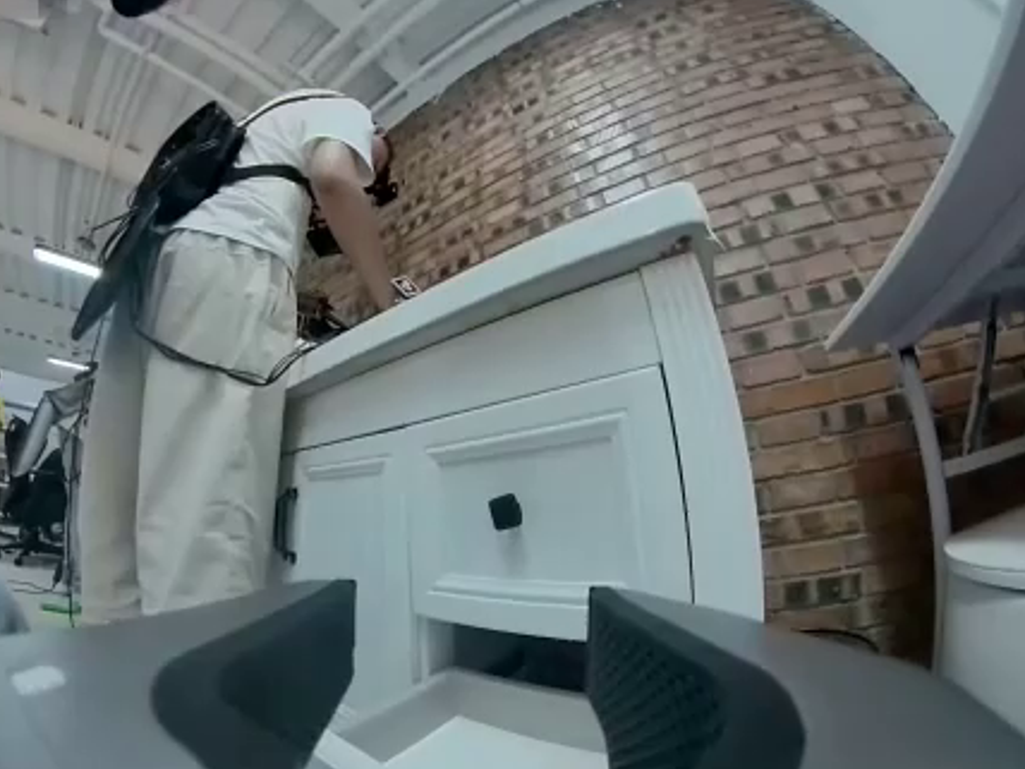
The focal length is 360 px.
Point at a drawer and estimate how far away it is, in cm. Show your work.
Pixel: (578, 465)
Opposite edges: (525, 397), (560, 637)
Size in pixels = sqrt((560 - 525)**2 + (637 - 397)**2) = 243 px
Actual size ~ 21.6 cm
Depth = focal length * actual size / size in pixels = 360 * 21.6 / 243 = 32.0 cm
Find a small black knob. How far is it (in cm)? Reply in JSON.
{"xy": [504, 509], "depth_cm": 31.9}
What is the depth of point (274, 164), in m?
0.590
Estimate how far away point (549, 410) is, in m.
0.322
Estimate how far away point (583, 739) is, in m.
0.239
